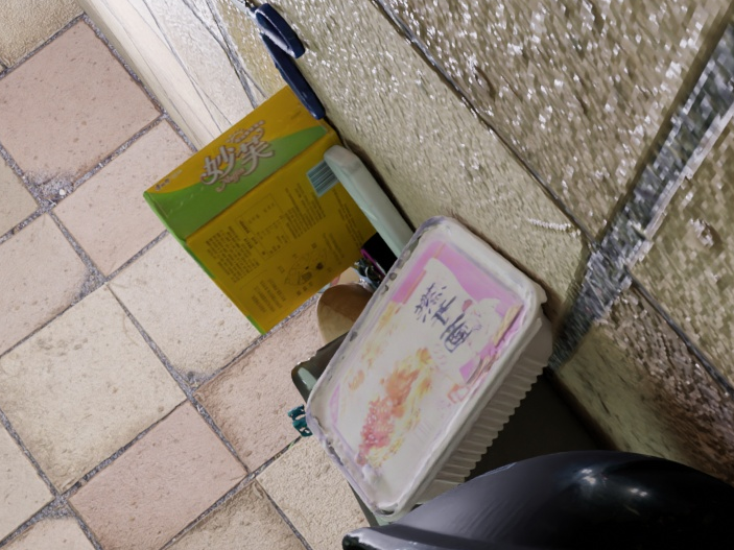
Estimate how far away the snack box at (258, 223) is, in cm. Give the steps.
Edges: (187, 252), (338, 135)
Real size ≈ 17.3 cm
Apparent size = sqrt((338 - 187)^2 + (252 - 135)^2) = 191 px
Focal length ≈ 960 px
Depth = focal length * real size / apparent size = 960 * 17.3 / 191 = 87.0 cm
